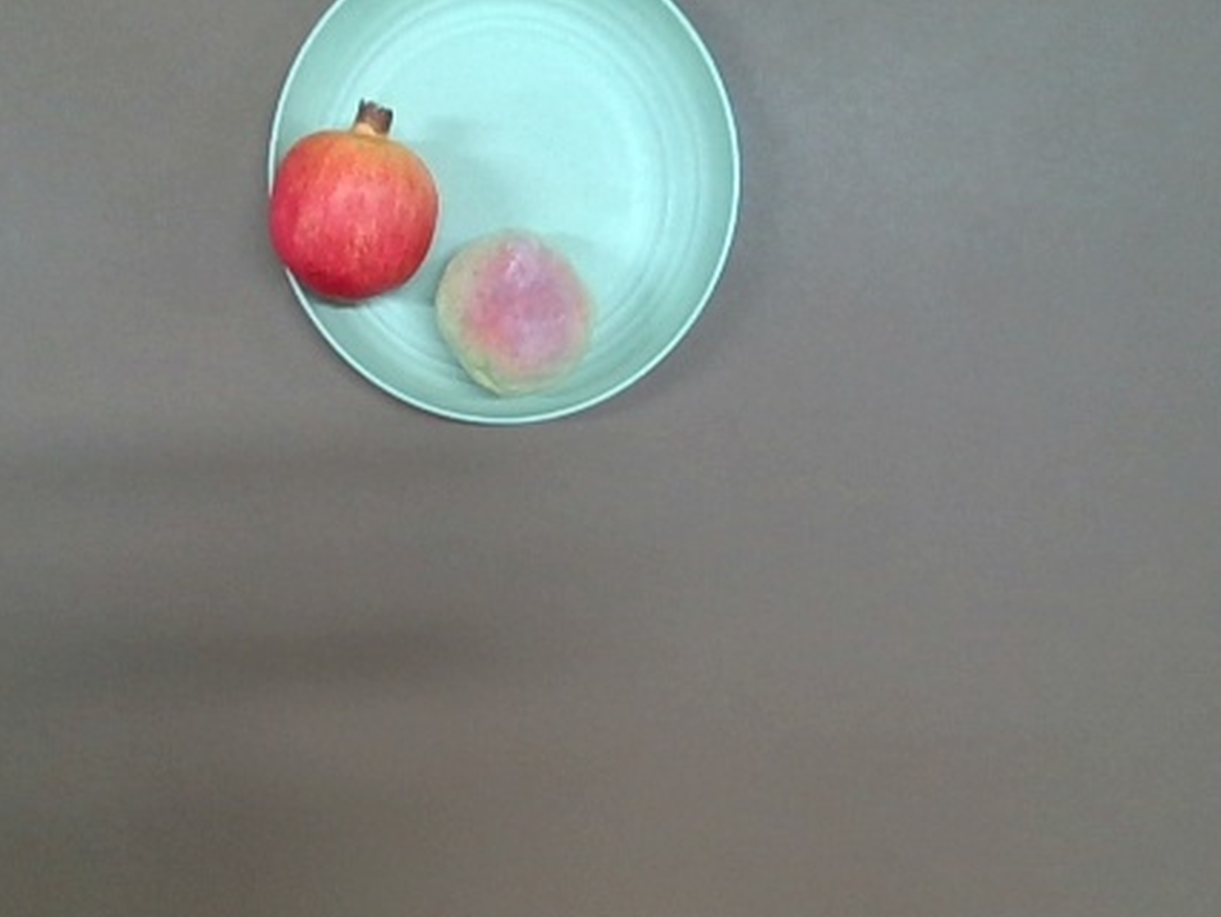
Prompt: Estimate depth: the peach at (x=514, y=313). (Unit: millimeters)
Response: 513

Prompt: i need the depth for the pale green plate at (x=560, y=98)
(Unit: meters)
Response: 0.536

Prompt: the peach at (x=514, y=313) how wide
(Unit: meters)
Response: 0.076

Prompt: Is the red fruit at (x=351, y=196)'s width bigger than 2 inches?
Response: yes

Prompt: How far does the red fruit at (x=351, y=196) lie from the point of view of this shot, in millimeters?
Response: 501

